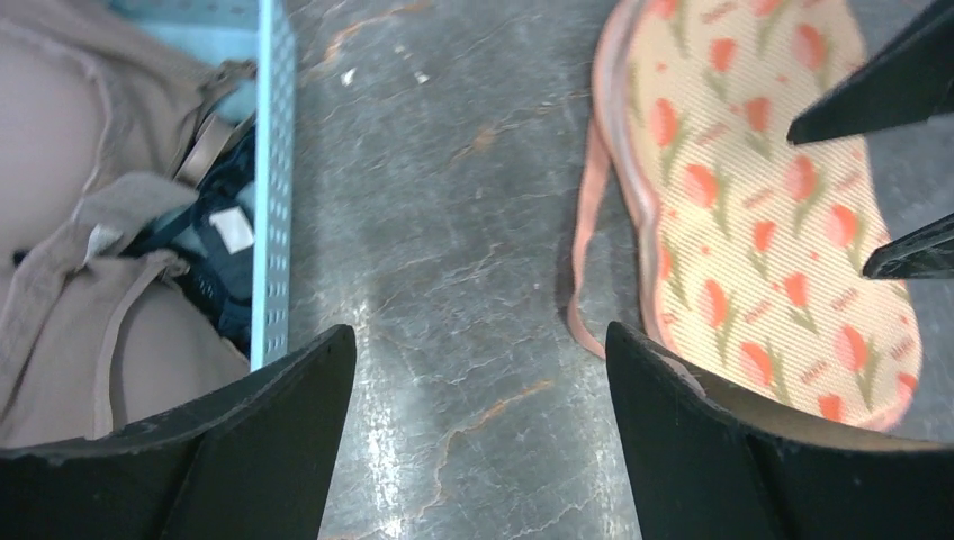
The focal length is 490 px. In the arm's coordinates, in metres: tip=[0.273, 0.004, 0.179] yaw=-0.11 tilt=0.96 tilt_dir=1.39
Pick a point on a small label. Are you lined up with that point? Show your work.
Small label: pixel (230, 222)
Where the gripper would land if it went straight down: (455, 320)
Error right in the picture ≈ -0.132 m
Error up in the picture ≈ 0.059 m
Picture right, in the arm's axes = (cos(yaw), sin(yaw)) = (cos(-0.11), sin(-0.11)) = (0.994, -0.110)
Picture up, in the arm's axes = (-sin(yaw), cos(yaw)) = (0.110, 0.994)
Move = error right × picture right + error up × picture up = -0.132 × (0.994, -0.110) + 0.059 × (0.110, 0.994) = (-0.125, 0.073) m
Goal = tip + move = (0.273, 0.004) + (-0.125, 0.073) = (0.148, 0.077) m
Length of the move = √((-0.125)² + 0.073²) = 0.145 m
Lined up (within 0.02 m)? 0.145 ≥ 0.02, so no
